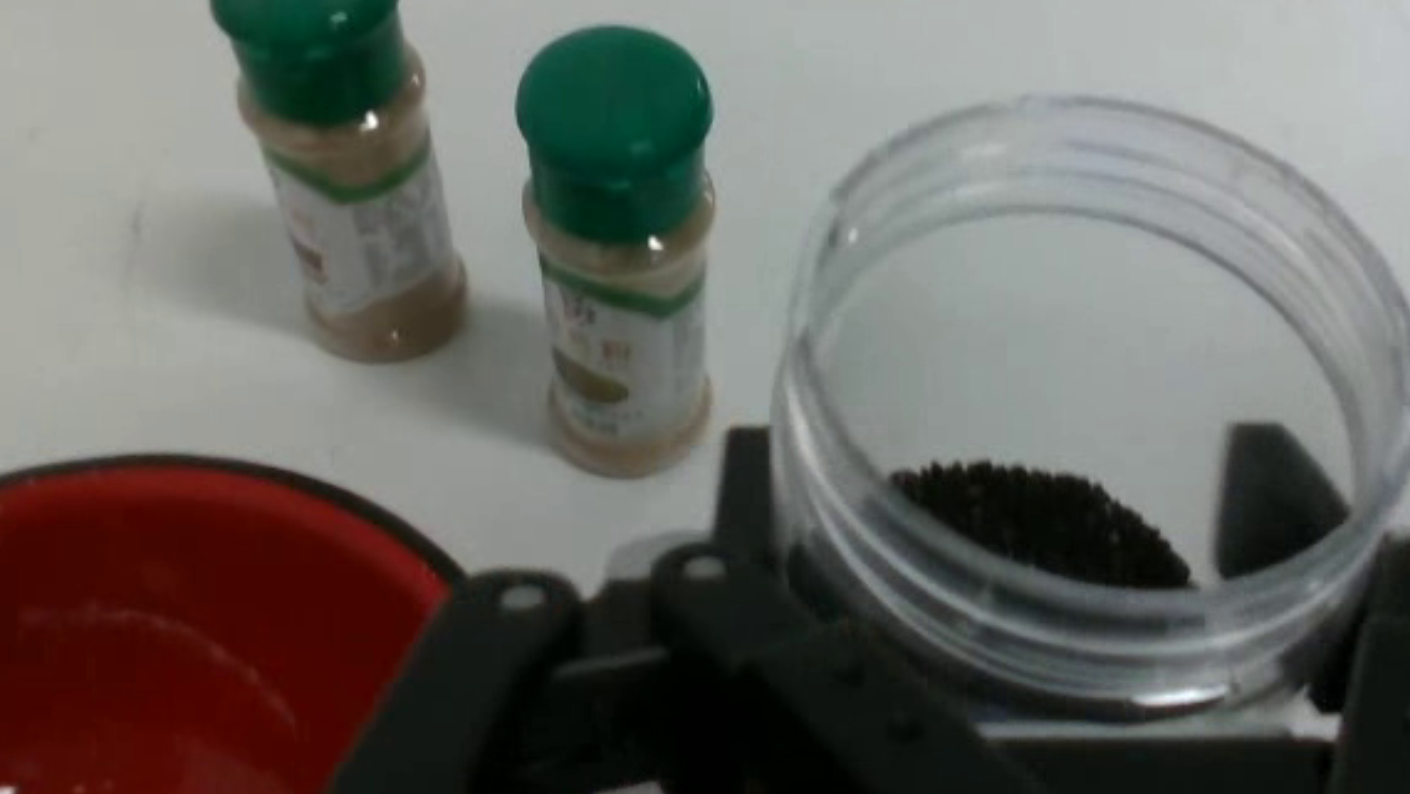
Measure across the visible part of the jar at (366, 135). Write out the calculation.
Real size ≈ 3.4 cm
Opposite edges: (264, 163), (427, 119)
Apparent size = √((427 − 264)² + (163 − 119)²) = 169 px
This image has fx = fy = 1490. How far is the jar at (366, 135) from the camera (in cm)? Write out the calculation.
Depth = focal length × real size / apparent size = 1490 × 3.4 / 169 = 30.0 cm
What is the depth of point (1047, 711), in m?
0.144
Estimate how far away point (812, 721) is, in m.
0.109
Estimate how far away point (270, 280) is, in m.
0.378
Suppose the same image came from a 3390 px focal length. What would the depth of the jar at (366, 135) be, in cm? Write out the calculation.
Depth = focal length × real size / apparent size = 3390 × 3.4 / 169 = 68.2 cm
